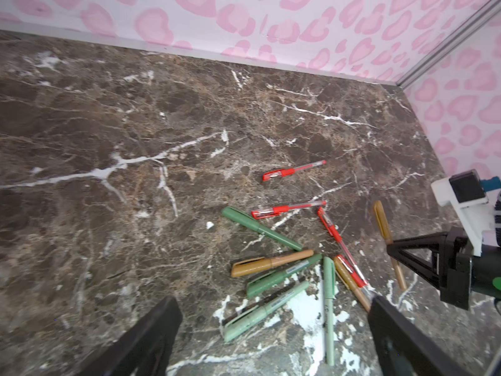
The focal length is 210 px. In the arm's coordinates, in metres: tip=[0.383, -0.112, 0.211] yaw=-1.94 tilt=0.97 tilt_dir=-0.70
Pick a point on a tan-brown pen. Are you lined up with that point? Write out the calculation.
Tan-brown pen: at (258, 264)
Spot straight below the gripper: (199, 299)
Gap right in the image ≈ 0.072 m
Gap up in the image ≈ 0.039 m
Image right, in the arm's axes = (cos(yaw), sin(yaw)) = (cos(-1.94), sin(-1.94)) = (-0.361, -0.933)
Image up, in the arm's axes = (-sin(yaw), cos(yaw)) = (0.933, -0.361)
Move = gap right × image right + gap up × image up = 0.072 × (-0.361, -0.933) + 0.039 × (0.933, -0.361) = (0.010, -0.081) m
New position = tip + move = (0.383, -0.112) + (0.010, -0.081) = (0.393, -0.193) m
Length of the move = √(0.010² + (-0.081)²) = 0.082 m
Lined up (within 0.02 m)? 0.082 ≥ 0.02, so no
